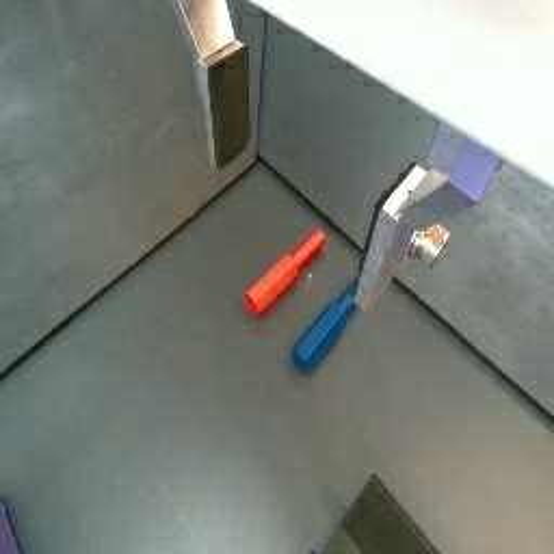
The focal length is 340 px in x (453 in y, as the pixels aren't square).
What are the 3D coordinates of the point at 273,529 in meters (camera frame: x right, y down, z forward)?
(0.002, 0.141, 0.254)

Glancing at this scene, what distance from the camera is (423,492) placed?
0.868 feet

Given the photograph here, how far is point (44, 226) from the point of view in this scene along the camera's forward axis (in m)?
0.315

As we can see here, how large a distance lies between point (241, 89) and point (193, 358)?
226mm

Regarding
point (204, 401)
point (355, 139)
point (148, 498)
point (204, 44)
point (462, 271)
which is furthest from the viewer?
point (355, 139)

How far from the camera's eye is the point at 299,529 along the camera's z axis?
0.832 feet

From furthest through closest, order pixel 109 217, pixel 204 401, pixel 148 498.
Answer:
pixel 109 217, pixel 204 401, pixel 148 498

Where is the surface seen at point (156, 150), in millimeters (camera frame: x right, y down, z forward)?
(-123, -105, 365)

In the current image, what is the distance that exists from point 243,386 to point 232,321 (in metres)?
0.053

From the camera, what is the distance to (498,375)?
308mm

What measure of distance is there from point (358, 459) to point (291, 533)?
6.9 centimetres

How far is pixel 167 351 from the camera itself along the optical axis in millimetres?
321

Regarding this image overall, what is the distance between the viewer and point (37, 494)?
0.265m

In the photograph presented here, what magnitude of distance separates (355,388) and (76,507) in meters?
0.239

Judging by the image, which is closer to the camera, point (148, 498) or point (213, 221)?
point (148, 498)

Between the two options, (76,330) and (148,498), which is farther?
(76,330)

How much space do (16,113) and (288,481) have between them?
0.336m

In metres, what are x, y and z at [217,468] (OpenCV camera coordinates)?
(-0.043, 0.115, 0.274)

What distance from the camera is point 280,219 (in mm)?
397

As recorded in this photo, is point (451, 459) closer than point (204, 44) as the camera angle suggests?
No

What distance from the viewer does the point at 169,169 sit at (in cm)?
37.4

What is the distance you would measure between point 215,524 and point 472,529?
0.638ft

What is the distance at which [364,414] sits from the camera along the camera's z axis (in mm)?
293
